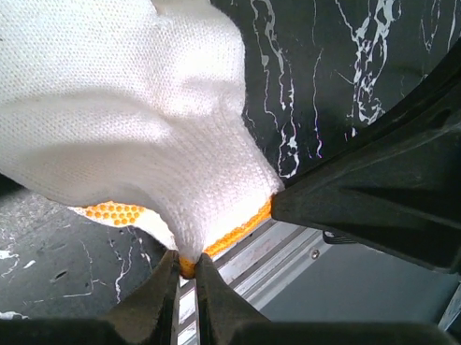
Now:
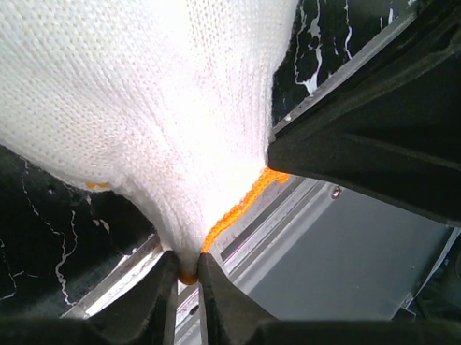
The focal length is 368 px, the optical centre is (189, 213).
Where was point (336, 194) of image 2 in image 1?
[315, 255]
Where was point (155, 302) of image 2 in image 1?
on the gripper
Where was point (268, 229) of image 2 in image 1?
[259, 276]
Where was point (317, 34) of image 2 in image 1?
[294, 145]
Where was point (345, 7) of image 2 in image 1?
[315, 129]
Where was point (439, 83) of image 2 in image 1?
moved
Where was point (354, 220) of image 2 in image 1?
[336, 279]
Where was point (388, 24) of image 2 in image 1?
[352, 137]
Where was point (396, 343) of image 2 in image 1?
on the gripper
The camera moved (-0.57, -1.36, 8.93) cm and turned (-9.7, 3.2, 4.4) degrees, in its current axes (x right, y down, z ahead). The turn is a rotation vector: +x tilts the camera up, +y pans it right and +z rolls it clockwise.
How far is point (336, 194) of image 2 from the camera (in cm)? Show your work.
Match in image 1: (315, 255)
Lens distortion: small
Corrected for the turn = (315, 255) rotated by (9.7, -3.2, -4.4) degrees = (293, 184)
Parallax in x = 293 - 336 = -43 px
Pixels from centre = 293 - 189 = 104 px
Depth = (focal length * move right - pixels from centre * move ahead) / parallax = (368 * (-0.57) - 104 * 8.93) / (-43) = (-209.76 - 928.72) / (-43) = -1138.48 / (-43) = 26.5 cm
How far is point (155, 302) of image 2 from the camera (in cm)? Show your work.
Match in image 1: it moves with the camera, so can't triangulate
Depth by eye ~ 9.1 cm
